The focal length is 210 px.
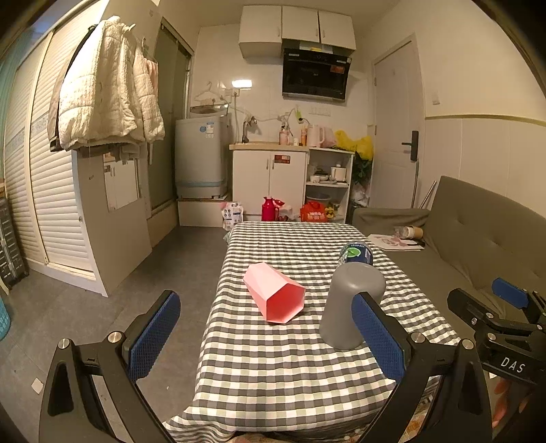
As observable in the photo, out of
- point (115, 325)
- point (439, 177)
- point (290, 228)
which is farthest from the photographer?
point (439, 177)

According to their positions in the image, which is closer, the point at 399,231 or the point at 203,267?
the point at 399,231

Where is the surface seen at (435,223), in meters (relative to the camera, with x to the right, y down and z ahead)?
(1.038, -0.063, 0.968)

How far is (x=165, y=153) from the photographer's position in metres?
1.693

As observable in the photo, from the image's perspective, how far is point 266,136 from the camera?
220.1cm

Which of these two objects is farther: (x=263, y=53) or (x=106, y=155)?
(x=263, y=53)

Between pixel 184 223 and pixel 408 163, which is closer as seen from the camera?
pixel 408 163

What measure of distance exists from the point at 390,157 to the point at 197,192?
6.342ft

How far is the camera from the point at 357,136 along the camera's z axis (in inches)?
84.36

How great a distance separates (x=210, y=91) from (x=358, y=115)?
178.6 cm

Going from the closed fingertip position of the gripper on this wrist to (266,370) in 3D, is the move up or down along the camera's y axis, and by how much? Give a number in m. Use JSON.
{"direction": "down", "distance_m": 0.127}

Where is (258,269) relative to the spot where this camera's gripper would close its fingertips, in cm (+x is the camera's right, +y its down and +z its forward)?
(-1.1, 2.2, 19.4)

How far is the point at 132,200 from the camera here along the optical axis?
1.215 meters

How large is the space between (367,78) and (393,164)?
4.155 ft

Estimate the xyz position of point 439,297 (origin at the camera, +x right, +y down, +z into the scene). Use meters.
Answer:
(0.679, 0.251, 0.578)

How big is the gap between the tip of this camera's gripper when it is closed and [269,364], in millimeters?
151

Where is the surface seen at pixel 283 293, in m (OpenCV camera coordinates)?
(0.025, 0.080, 0.269)

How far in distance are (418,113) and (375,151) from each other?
86.7cm

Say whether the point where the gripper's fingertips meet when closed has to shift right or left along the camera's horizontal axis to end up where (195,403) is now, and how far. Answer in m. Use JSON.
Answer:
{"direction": "left", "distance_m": 0.073}

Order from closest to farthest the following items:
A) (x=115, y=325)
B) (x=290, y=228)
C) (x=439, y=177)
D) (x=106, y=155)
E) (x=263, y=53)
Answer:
(x=290, y=228)
(x=115, y=325)
(x=106, y=155)
(x=439, y=177)
(x=263, y=53)

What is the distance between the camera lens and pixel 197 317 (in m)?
0.921

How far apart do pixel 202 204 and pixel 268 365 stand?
6.285 feet

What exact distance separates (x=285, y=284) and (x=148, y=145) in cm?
165.0

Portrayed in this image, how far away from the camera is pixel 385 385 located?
0.169 metres

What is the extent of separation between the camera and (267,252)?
0.489 m

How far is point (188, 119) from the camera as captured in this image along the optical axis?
166.7 centimetres

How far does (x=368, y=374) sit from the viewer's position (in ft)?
0.622
